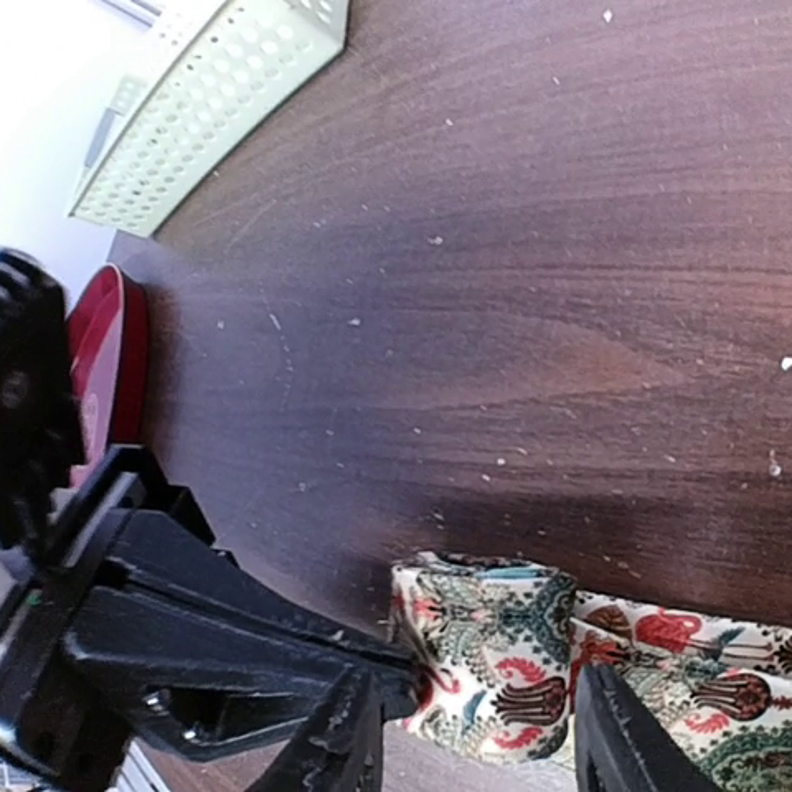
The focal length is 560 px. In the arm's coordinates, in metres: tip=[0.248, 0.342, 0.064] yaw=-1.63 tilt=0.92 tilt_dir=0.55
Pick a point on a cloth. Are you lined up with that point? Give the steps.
Cloth: pixel (774, 708)
Where the gripper would land if lowered vertically: (528, 677)
Gap right in the image ≈ 0.046 m
Gap up in the image ≈ -0.013 m
Image right, in the arm's axes = (cos(yaw), sin(yaw)) = (cos(-1.63), sin(-1.63)) = (-0.059, -0.998)
Image up, in the arm's axes = (-sin(yaw), cos(yaw)) = (0.998, -0.059)
Move = gap right × image right + gap up × image up = 0.046 × (-0.059, -0.998) + (-0.013) × (0.998, -0.059) = (-0.016, -0.045) m
Target = tip + move = (0.248, 0.342) + (-0.016, -0.045) = (0.232, 0.297) m
Length of the move = √((-0.016)² + (-0.045)²) = 0.048 m
Lined up (within 0.02 m)? 0.048 ≥ 0.02, so no
